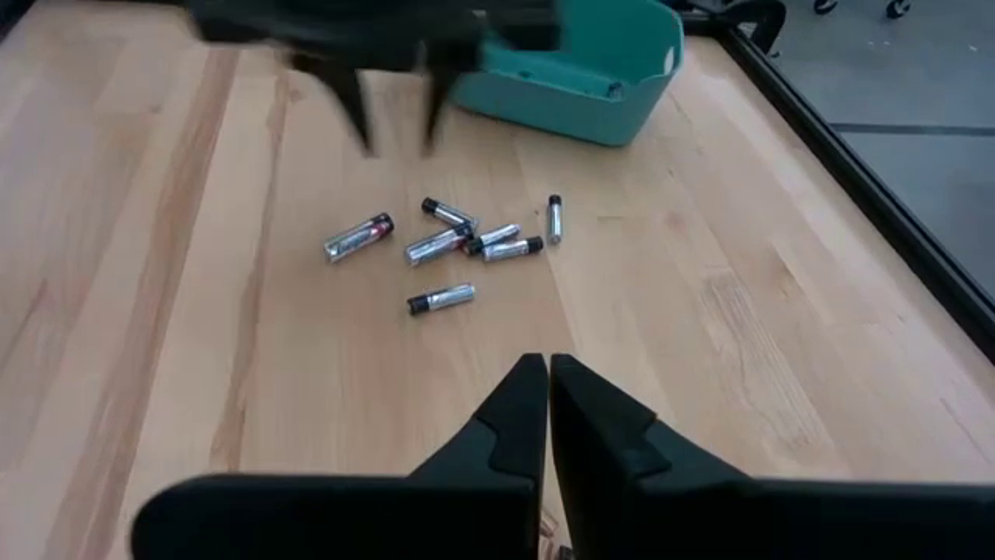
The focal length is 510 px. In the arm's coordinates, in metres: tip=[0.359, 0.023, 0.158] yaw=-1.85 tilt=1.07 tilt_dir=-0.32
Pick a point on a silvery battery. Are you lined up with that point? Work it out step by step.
Silvery battery: pixel (426, 249)
Going straight down, the gripper lands at: (493, 554)
Gap right in the picture ≈ -0.049 m
Gap up in the picture ≈ 0.177 m
Picture right, in the arm's axes = (cos(yaw), sin(yaw)) = (cos(-1.85), sin(-1.85)) = (-0.276, -0.961)
Picture up, in the arm's axes = (-sin(yaw), cos(yaw)) = (0.961, -0.276)
Move = gap right × picture right + gap up × picture up = -0.049 × (-0.276, -0.961) + 0.177 × (0.961, -0.276) = (0.184, -0.002) m
Target = tip + move = (0.359, 0.023) + (0.184, -0.002) = (0.543, 0.021) m
Length of the move = √(0.184² + (-0.002)²) = 0.184 m
Lined up (within 0.02 m)? 0.184 ≥ 0.02, so no
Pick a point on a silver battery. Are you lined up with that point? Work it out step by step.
Silver battery: pixel (499, 251)
Going straight down, the gripper lands at: (493, 554)
Gap right in the picture ≈ 0.000 m
Gap up in the picture ≈ 0.184 m
Picture right, in the arm's axes = (cos(yaw), sin(yaw)) = (cos(-1.85), sin(-1.85)) = (-0.276, -0.961)
Picture up, in the arm's axes = (-sin(yaw), cos(yaw)) = (0.961, -0.276)
Move = gap right × picture right + gap up × picture up = 0.000 × (-0.276, -0.961) + 0.184 × (0.961, -0.276) = (0.177, -0.051) m
Target = tip + move = (0.359, 0.023) + (0.177, -0.051) = (0.536, -0.028) m
Length of the move = √(0.177² + (-0.051)²) = 0.184 m
Lined up (within 0.02 m)? 0.184 ≥ 0.02, so no
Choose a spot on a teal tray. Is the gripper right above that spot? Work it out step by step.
Teal tray: pixel (579, 100)
Going straight down, the gripper lands at: (493, 554)
Gap right in the picture ≈ 0.060 m
Gap up in the picture ≈ 0.322 m
Picture right, in the arm's axes = (cos(yaw), sin(yaw)) = (cos(-1.85), sin(-1.85)) = (-0.276, -0.961)
Picture up, in the arm's axes = (-sin(yaw), cos(yaw)) = (0.961, -0.276)
Move = gap right × picture right + gap up × picture up = 0.060 × (-0.276, -0.961) + 0.322 × (0.961, -0.276) = (0.293, -0.147) m
Target = tip + move = (0.359, 0.023) + (0.293, -0.147) = (0.652, -0.124) m
Length of the move = √(0.293² + (-0.147)²) = 0.328 m
Lined up (within 0.02 m)? 0.328 ≥ 0.02, so no
